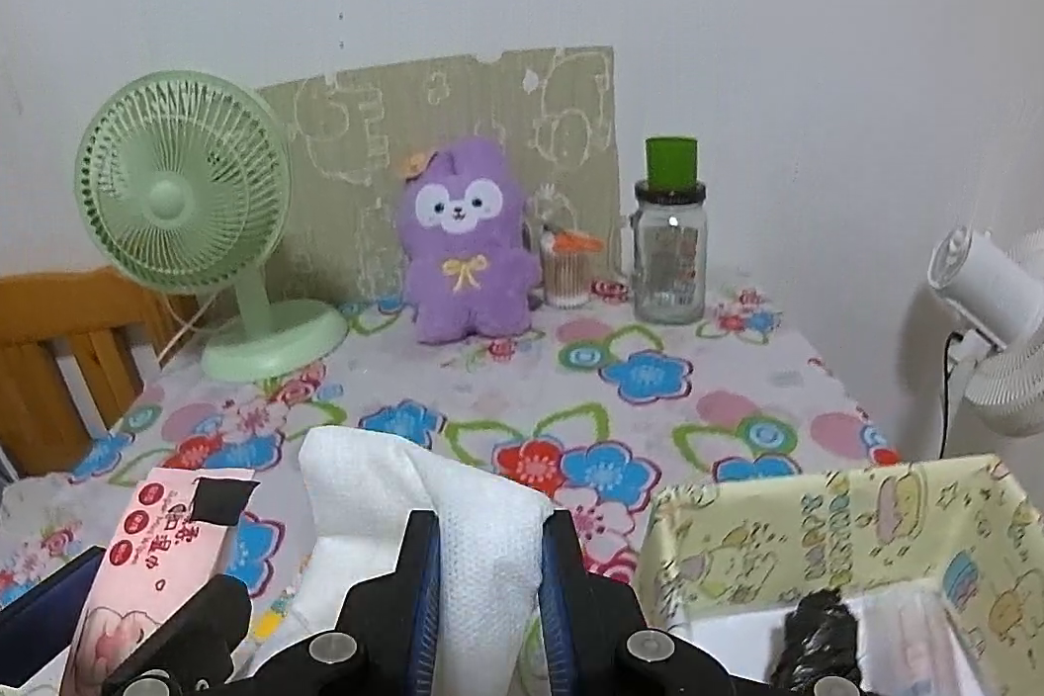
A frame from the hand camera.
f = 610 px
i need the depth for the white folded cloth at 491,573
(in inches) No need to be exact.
About 5 inches.
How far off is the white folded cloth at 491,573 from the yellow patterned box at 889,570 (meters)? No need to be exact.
Just about 0.27 meters.
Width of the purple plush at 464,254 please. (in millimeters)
It's about 131 millimeters across.
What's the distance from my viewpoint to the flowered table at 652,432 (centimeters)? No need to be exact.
About 46 centimeters.
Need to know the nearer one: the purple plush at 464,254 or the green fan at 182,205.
The green fan is nearer the lens.
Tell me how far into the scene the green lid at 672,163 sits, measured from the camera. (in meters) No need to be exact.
The camera is 0.54 meters from the green lid at 672,163.
